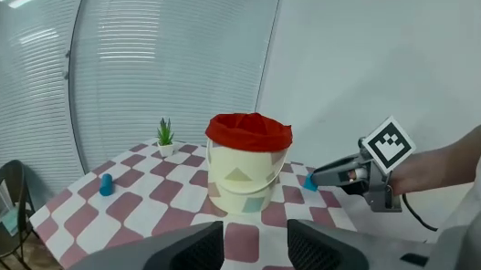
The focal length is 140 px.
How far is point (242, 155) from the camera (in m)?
0.24
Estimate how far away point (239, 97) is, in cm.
81.0
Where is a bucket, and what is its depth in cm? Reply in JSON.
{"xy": [247, 147], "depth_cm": 23.4}
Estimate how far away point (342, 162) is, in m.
0.28
